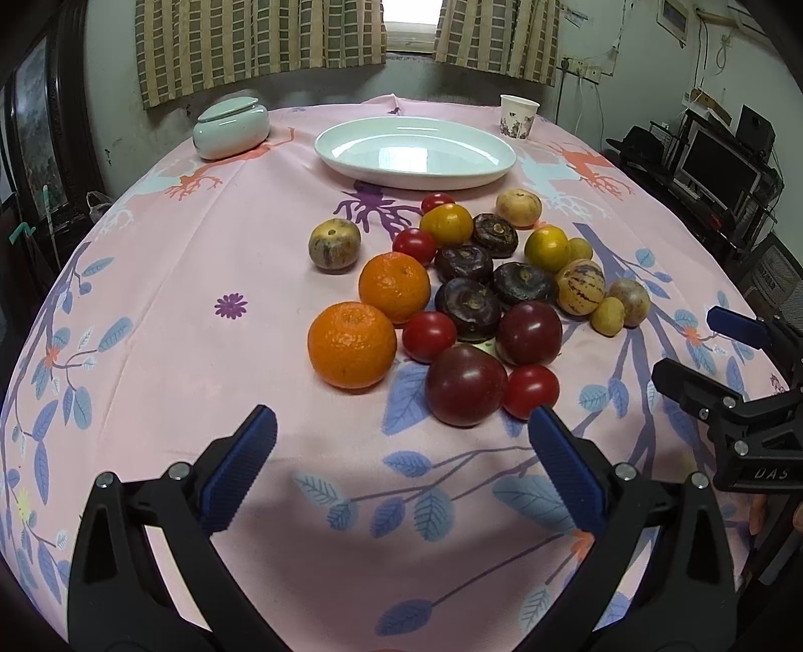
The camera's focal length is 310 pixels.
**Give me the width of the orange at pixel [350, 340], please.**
roughly 4.5 cm

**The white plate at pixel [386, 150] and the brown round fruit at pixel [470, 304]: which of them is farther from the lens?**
the white plate

